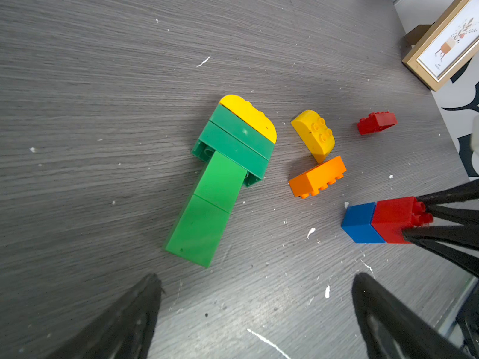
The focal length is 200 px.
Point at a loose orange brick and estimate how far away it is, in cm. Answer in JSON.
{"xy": [318, 176], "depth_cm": 20.9}
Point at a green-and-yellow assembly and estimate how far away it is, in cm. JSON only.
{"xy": [224, 173], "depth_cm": 15.8}
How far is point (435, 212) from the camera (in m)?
0.198
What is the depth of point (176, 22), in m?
0.216
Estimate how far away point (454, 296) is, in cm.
33.2
